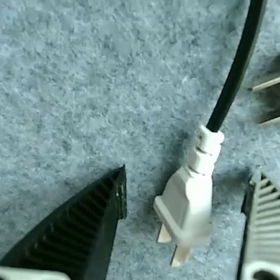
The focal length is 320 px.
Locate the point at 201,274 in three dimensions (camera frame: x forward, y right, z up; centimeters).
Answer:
(14.5, 2.7, -5.9)

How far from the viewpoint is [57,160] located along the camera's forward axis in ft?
0.385

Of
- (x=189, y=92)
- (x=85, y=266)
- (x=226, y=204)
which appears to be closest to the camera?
(x=85, y=266)

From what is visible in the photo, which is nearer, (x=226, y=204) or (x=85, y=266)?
(x=85, y=266)

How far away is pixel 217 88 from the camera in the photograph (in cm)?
10.4

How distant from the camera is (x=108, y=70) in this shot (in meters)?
0.101

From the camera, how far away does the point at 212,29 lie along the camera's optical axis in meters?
0.095

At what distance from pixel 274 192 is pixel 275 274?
3.7cm

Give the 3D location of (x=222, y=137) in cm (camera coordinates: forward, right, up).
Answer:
(10.0, 2.5, 0.1)

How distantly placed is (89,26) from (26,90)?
0.029m

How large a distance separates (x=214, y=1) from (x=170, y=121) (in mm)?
39

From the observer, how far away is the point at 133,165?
0.387 feet

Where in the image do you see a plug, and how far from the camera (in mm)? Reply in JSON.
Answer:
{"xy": [186, 210], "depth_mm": 104}

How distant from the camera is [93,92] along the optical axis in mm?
104

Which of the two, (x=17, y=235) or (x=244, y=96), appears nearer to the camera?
(x=244, y=96)

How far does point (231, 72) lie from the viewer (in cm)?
9.4

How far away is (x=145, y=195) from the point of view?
0.408 ft

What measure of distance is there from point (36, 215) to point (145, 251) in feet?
0.157
